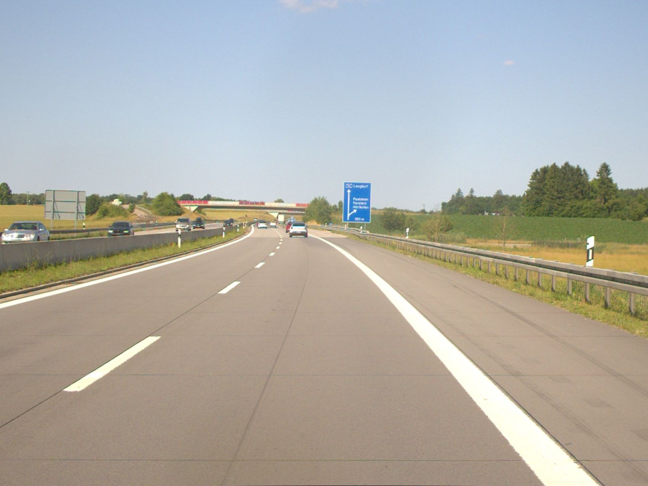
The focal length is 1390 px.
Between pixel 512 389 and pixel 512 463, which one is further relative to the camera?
pixel 512 389

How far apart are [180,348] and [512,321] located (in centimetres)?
646

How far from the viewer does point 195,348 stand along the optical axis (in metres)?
16.7

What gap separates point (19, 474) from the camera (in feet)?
27.6

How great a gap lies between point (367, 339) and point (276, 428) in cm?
786

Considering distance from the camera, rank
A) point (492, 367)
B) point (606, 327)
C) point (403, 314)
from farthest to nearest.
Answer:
point (403, 314)
point (606, 327)
point (492, 367)

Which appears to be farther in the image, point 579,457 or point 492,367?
point 492,367

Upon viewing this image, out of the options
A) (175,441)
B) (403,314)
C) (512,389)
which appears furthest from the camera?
(403,314)

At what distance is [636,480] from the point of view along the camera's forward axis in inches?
323

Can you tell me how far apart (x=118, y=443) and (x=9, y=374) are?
15.2ft

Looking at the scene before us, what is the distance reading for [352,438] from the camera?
9771 mm

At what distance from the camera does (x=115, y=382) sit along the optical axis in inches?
517

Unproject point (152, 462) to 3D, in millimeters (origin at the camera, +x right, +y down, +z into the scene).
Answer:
(-1092, 1384, 8839)

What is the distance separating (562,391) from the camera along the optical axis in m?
12.6

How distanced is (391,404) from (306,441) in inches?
84.9

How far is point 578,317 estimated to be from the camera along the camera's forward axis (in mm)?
22276

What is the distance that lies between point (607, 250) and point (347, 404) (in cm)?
1506

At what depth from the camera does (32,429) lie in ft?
33.3

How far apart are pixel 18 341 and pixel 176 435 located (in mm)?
8379

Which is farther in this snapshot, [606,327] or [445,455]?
[606,327]

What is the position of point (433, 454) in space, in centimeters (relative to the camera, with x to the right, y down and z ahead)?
(73, 140, 925)

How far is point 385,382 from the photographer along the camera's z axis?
526 inches

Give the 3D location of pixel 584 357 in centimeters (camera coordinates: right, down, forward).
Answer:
(295, 129, 1570)
